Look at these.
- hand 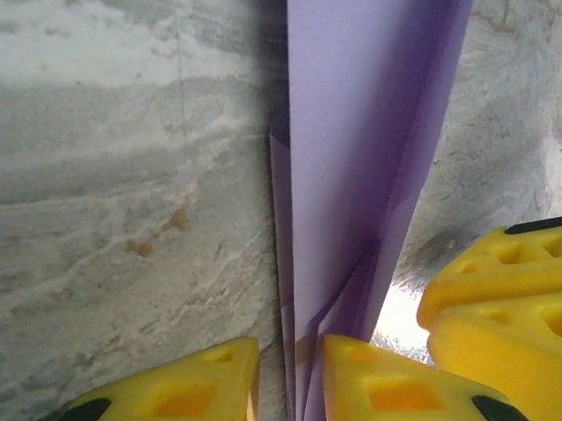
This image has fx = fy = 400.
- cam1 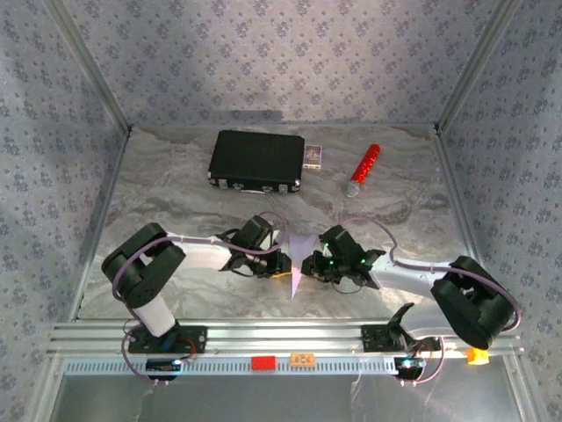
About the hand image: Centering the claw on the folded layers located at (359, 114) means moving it 0.016m right and 0.051m up.
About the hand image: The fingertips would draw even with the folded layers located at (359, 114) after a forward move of 0.022m.
